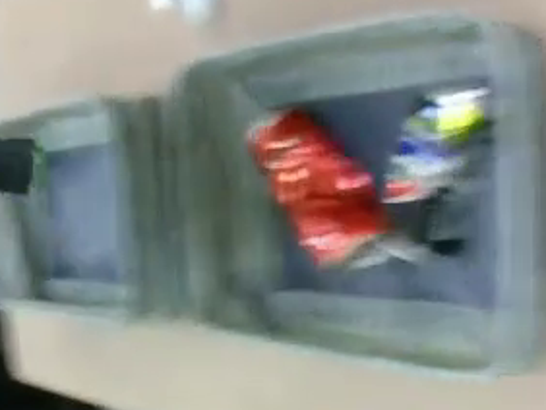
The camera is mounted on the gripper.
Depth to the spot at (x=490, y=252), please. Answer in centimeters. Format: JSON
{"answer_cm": 47.1}

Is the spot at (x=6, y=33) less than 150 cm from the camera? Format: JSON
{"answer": true}

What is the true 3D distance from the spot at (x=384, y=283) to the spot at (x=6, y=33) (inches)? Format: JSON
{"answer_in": 25.8}

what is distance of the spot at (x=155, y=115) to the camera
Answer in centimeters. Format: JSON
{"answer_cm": 66.9}

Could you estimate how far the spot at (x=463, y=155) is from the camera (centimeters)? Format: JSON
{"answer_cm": 45.0}

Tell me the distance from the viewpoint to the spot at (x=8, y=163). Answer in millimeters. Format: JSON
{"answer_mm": 279}

